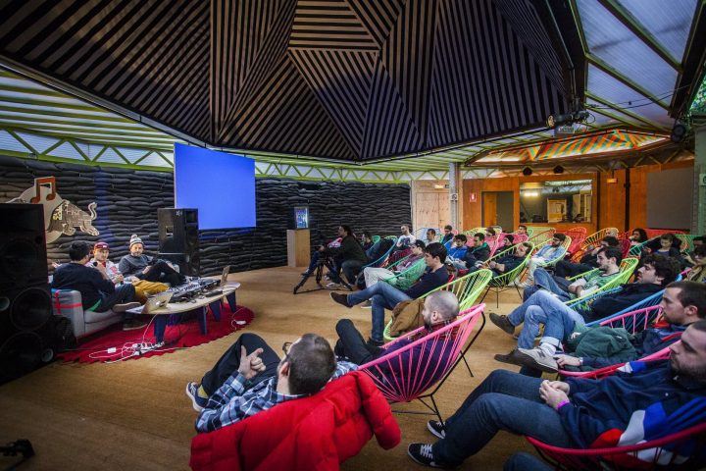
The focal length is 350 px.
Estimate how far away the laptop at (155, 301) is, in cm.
397.9
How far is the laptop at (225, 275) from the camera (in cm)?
533.0
